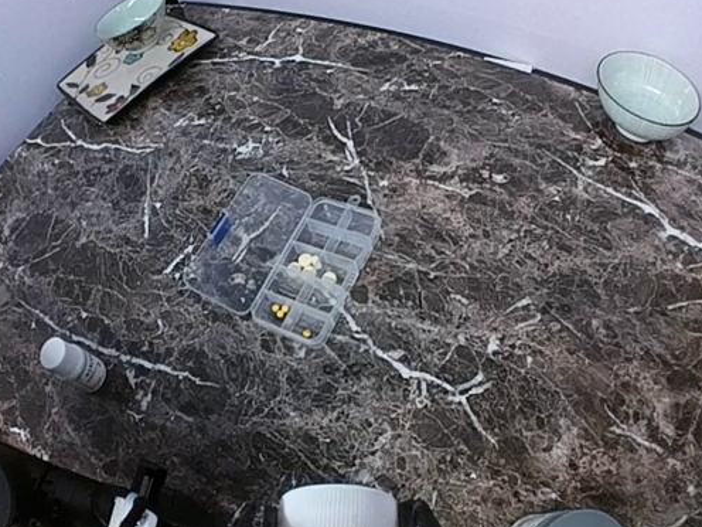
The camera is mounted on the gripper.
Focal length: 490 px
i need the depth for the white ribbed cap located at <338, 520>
Roughly 79 mm.
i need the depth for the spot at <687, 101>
Roughly 393 mm.
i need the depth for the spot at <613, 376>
Roughly 329 mm.
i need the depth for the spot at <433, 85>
Roughly 514 mm.
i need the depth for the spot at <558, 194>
Roughly 418 mm.
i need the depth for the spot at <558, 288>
Roughly 373 mm.
